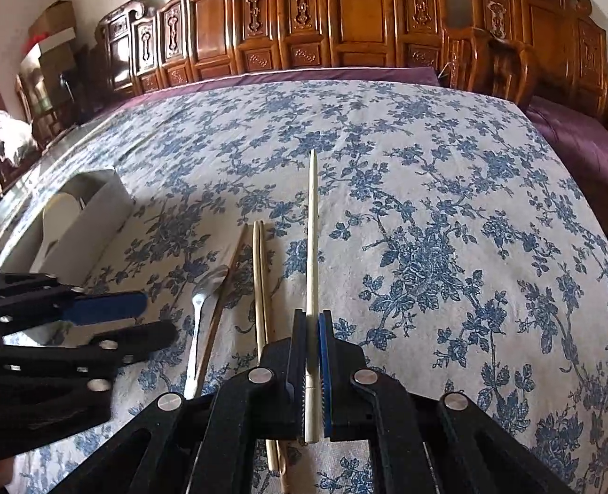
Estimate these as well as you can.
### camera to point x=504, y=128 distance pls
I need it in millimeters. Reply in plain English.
Close to 346mm.

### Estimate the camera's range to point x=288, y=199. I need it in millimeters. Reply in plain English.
Its depth is about 273mm.

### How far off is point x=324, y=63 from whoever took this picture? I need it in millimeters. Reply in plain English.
1036mm, roughly.

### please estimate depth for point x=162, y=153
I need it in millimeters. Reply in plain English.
Point x=162, y=153 sits about 397mm away.

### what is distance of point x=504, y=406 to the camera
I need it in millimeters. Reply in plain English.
The camera is 124mm from point x=504, y=406.

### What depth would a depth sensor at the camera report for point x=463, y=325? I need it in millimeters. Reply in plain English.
Roughly 166mm from the viewpoint.

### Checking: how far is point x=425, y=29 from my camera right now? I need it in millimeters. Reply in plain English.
I'd estimate 819mm.

